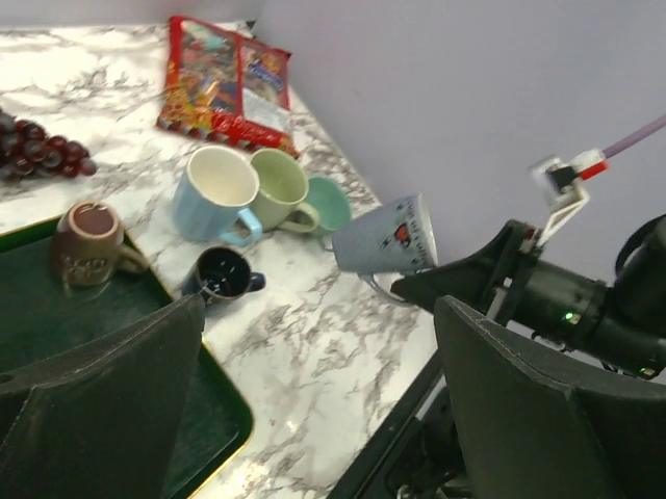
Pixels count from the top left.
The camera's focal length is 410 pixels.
Edge to edge, the brown mug seen at (88, 242) spans 3 inches.
The camera depth at the green tray seen at (209, 417) is 17 inches.
A straight line from the green tray seen at (209, 417) to the brown mug seen at (88, 242) would be 9 inches long.
